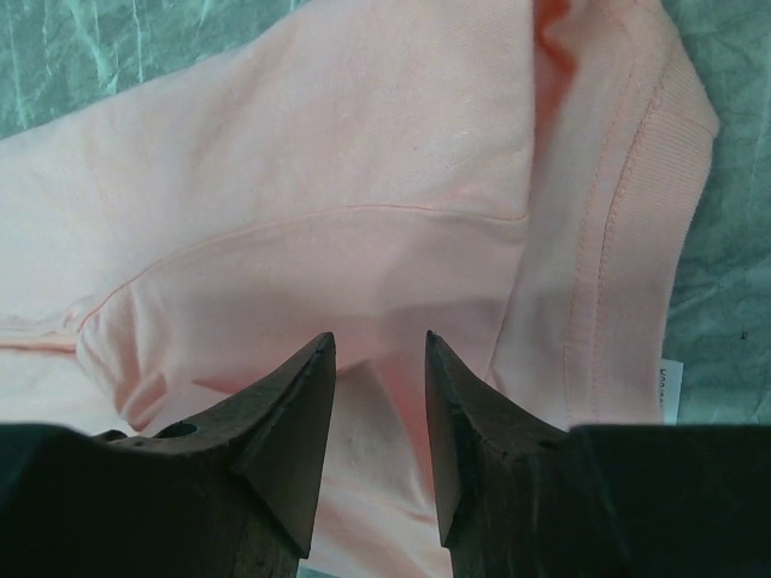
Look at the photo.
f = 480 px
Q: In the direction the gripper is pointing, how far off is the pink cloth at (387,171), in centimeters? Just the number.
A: 4.5
